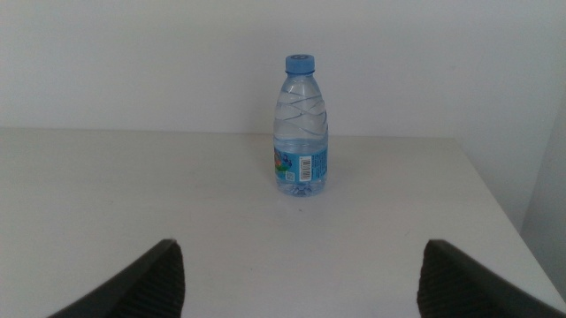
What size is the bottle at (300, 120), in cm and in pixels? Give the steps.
Real size: about 16.8 cm
Opposite edges: (300, 55), (300, 196)
Size in the image = 196 - 55 = 141 px
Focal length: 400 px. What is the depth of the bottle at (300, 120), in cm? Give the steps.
Distance from the camera = focal length * real size / size in the image = 400 * 16.8 / 141 = 47.7 cm
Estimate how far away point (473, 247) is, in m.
0.407
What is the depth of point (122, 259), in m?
0.397
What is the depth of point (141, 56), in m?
0.626
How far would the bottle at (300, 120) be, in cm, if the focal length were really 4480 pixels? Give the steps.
Distance from the camera = focal length * real size / size in the image = 4480 * 16.8 / 141 = 533.8 cm
